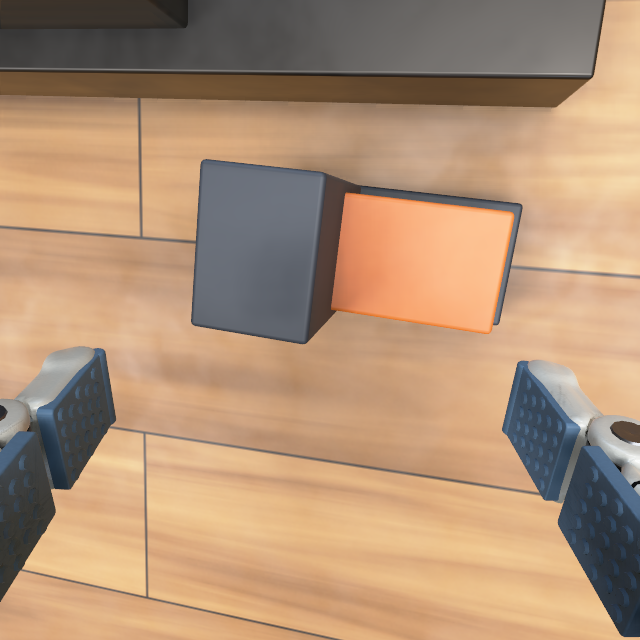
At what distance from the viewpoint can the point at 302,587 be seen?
345 millimetres

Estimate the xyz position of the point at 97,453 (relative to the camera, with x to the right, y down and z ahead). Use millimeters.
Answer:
(-154, 93, 357)

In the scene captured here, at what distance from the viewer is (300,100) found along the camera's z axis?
0.908 feet

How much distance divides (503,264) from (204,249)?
116mm

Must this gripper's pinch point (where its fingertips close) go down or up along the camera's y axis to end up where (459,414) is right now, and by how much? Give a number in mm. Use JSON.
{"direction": "down", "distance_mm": 37}

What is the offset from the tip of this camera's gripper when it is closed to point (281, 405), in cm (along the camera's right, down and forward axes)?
(-2.2, 3.5, 18.2)

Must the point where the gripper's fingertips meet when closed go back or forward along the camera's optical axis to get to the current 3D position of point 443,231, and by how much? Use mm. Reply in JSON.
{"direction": "forward", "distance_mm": 68}

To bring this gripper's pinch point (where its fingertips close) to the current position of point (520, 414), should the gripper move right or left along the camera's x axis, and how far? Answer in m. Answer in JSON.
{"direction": "right", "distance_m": 0.053}

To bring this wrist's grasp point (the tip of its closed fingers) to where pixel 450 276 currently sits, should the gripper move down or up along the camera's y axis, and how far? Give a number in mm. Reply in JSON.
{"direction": "up", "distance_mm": 36}

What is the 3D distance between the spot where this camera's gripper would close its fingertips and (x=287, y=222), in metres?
0.064

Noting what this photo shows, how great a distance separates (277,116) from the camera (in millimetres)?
286

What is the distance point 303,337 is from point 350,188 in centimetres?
7.7

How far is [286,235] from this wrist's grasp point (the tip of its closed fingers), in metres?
0.061

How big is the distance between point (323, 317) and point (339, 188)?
5.1cm

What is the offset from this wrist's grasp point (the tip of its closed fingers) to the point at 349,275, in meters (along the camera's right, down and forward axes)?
(0.015, -0.037, 0.079)

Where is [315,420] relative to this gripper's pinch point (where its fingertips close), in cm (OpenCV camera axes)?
(-0.1, 4.4, 18.0)

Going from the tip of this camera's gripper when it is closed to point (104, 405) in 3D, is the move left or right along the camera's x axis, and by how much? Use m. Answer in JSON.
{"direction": "left", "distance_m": 0.054}

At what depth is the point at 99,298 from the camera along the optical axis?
1.090 feet

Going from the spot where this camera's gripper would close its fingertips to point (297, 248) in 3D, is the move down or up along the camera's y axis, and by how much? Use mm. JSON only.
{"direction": "up", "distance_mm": 43}

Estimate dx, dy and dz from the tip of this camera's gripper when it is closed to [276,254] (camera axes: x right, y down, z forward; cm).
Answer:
(-1.3, -4.1, 3.9)
